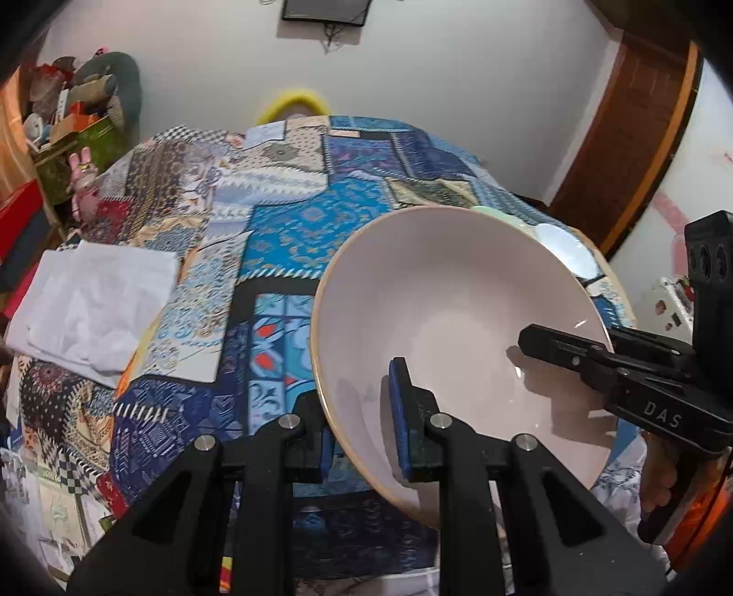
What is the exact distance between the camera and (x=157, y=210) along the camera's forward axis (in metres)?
0.575

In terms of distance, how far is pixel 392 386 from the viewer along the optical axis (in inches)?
4.04

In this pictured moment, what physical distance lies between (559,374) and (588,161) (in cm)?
240.2

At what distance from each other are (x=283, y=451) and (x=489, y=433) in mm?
107

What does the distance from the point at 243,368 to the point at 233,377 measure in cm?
1.2

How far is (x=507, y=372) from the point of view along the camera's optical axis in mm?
147

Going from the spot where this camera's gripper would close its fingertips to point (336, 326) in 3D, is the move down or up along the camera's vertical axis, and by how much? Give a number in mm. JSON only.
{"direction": "up", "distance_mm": 24}

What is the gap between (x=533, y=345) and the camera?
5.44 inches

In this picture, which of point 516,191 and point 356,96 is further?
point 516,191

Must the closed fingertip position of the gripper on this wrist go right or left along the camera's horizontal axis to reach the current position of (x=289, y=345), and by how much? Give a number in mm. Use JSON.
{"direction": "left", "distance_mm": 70}

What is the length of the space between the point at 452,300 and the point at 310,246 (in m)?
0.236

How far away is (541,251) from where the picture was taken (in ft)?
0.482

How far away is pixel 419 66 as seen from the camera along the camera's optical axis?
1124 millimetres

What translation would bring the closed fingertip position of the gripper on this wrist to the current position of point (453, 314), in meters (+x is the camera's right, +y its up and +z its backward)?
(0.049, 0.024, -0.024)

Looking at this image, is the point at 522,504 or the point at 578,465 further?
the point at 578,465

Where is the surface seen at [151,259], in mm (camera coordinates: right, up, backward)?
(-404, 69, -410)

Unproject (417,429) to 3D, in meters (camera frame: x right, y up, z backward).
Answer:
(0.015, -0.039, -0.075)

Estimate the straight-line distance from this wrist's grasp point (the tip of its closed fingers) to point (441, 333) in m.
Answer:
0.047

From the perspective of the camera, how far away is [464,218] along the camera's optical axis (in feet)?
0.480

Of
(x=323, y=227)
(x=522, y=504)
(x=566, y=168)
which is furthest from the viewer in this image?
(x=566, y=168)

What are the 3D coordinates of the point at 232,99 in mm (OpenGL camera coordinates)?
(-690, 1004, -1056)

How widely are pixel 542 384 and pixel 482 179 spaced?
689mm

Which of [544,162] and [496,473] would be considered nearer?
[496,473]

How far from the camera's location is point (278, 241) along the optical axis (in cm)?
34.3

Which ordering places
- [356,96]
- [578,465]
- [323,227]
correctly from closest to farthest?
[578,465] → [323,227] → [356,96]

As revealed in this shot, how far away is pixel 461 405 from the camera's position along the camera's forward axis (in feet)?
0.433

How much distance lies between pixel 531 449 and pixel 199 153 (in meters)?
0.908
